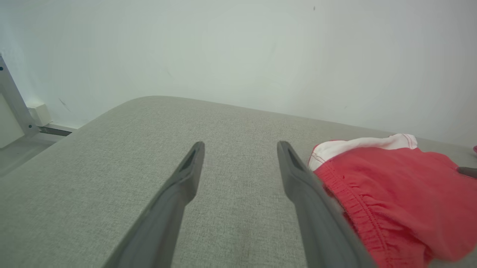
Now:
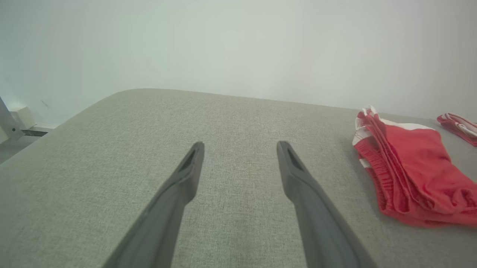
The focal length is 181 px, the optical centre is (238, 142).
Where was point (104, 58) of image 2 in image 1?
[123, 61]
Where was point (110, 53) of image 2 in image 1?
[130, 56]
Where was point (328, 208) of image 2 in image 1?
on the gripper
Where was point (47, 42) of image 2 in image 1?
[69, 42]
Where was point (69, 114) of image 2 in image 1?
[85, 114]
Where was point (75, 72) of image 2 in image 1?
[94, 73]
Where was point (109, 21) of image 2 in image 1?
[132, 25]
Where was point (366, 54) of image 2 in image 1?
[398, 73]
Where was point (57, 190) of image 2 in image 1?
[64, 215]
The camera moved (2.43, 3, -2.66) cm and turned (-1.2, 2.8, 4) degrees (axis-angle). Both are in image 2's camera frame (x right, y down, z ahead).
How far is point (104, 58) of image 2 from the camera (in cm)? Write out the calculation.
Same point in image 1: (123, 61)
Lens distortion: too large to triangulate
Estimated depth ≈ 57.4 cm
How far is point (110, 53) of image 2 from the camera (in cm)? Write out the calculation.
Same point in image 1: (130, 56)
Lens distortion: small
Corrected for the turn = (130, 56) rotated by (1.2, -2.8, -4) degrees = (110, 57)
Shift in y = 57 - 53 = 4 px, too small to triangulate
Estimated depth ≈ 56.5 cm
